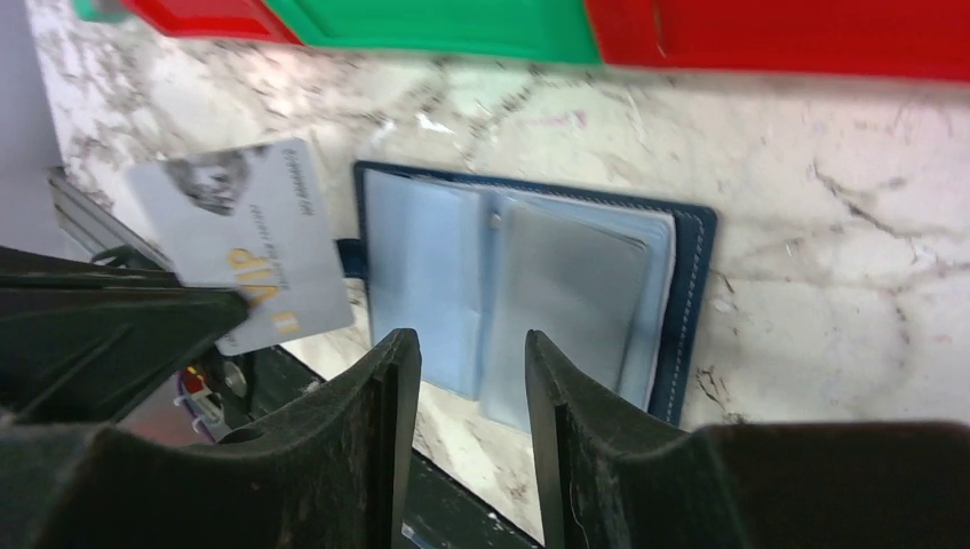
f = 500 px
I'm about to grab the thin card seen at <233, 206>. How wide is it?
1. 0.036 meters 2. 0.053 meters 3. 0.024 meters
2. 0.053 meters

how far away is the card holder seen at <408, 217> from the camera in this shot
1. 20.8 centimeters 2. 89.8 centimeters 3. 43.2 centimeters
1. 20.8 centimeters

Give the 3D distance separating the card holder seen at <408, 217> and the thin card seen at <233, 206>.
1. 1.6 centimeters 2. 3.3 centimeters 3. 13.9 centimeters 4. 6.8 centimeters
4. 6.8 centimeters

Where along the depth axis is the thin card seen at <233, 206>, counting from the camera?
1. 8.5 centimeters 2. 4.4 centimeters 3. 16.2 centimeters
3. 16.2 centimeters

